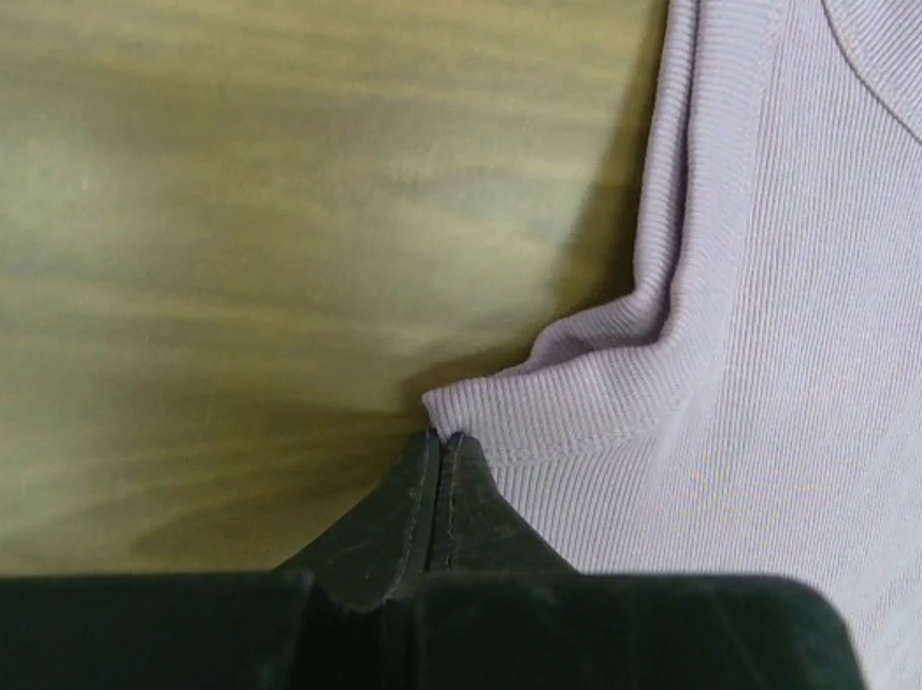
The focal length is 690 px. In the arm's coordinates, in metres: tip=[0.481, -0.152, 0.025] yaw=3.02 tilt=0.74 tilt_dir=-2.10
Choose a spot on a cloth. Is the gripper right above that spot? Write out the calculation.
Cloth: at (798, 404)
Spot straight below the gripper: (440, 440)
Offset right in the picture ≈ 0.101 m
Offset up in the picture ≈ -0.001 m
Picture right, in the arm's axes = (cos(yaw), sin(yaw)) = (cos(3.02), sin(3.02)) = (-0.993, 0.121)
Picture up, in the arm's axes = (-sin(yaw), cos(yaw)) = (-0.121, -0.993)
Move = offset right × picture right + offset up × picture up = 0.101 × (-0.993, 0.121) + (-0.001) × (-0.121, -0.993) = (-0.100, 0.013) m
Target = tip + move = (0.481, -0.152) + (-0.100, 0.013) = (0.381, -0.139) m
Distance to move = √((-0.100)² + 0.013²) = 0.101 m
Lined up (within 0.02 m)? 0.101 ≥ 0.02, so no
